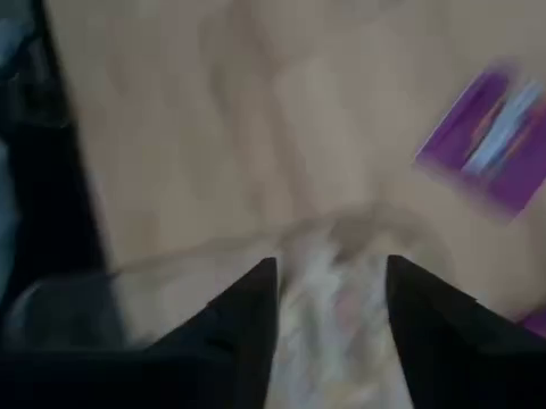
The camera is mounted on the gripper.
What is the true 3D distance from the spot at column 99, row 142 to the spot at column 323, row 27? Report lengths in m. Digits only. 0.227
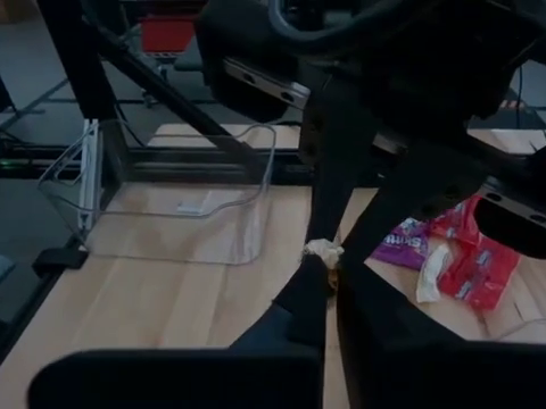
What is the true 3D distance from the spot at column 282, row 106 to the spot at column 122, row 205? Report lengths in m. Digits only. 0.423
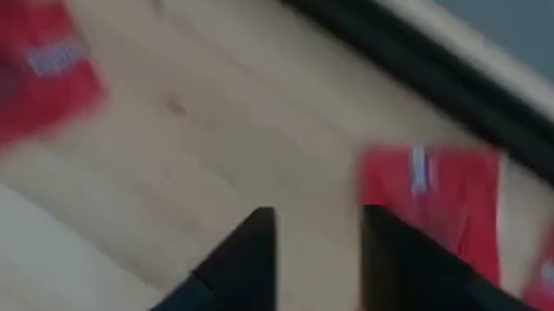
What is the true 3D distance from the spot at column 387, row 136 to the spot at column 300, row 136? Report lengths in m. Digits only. 0.038
